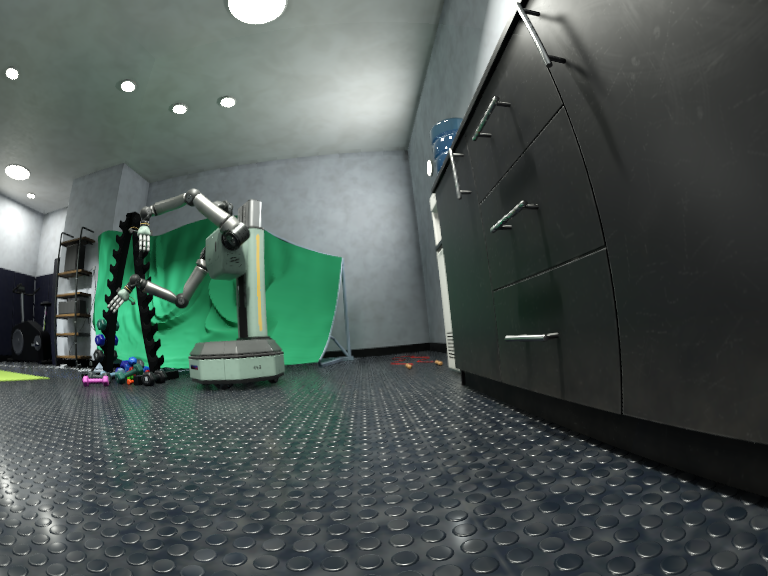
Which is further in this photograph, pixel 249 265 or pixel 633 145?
pixel 249 265

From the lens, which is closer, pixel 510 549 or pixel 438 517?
pixel 510 549

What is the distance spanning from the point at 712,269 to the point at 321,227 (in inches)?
164.08

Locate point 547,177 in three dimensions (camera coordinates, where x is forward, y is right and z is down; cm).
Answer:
(53.5, 29.2, -19.7)

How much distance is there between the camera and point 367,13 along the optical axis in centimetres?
208.7

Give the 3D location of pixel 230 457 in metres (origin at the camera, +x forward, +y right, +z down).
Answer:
(0.570, -0.306, 0.338)

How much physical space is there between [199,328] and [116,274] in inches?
35.88

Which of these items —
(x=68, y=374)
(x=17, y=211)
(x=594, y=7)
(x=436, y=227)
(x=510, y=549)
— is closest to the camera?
(x=510, y=549)

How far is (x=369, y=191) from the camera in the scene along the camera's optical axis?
4.281m

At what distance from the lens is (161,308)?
2830 mm

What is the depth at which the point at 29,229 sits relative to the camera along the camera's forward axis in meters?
3.555

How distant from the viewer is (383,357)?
11.669 feet

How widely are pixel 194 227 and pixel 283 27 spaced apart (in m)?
2.438

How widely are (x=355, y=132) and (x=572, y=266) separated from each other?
12.882 feet

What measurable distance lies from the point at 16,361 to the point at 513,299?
660.4 centimetres

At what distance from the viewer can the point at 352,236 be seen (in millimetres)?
4177

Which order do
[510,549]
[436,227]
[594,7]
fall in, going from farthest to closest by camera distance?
[436,227], [594,7], [510,549]

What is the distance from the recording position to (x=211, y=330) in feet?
8.503

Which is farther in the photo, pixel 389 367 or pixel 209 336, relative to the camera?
pixel 209 336

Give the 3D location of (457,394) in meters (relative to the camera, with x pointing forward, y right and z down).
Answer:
(1.100, 0.251, 0.364)

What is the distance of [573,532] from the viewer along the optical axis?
0.786 ft

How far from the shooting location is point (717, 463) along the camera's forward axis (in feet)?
0.693

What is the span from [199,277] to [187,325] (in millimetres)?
1015
